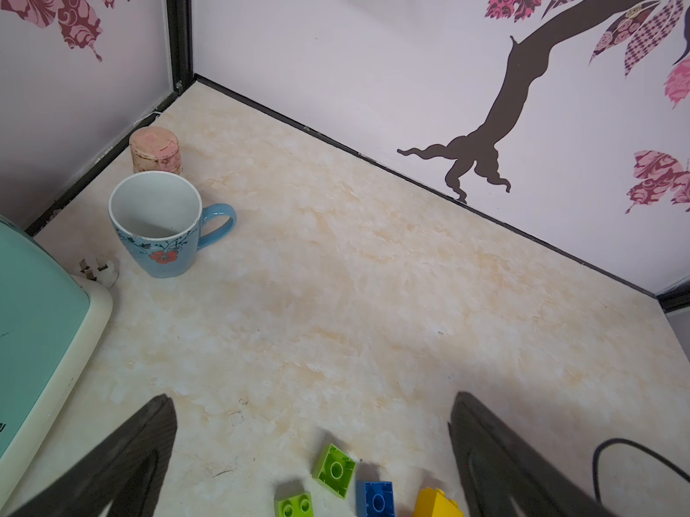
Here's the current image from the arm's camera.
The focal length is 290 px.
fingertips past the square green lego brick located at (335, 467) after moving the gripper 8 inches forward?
yes

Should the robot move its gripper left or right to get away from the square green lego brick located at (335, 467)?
left

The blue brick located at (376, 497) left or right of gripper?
right

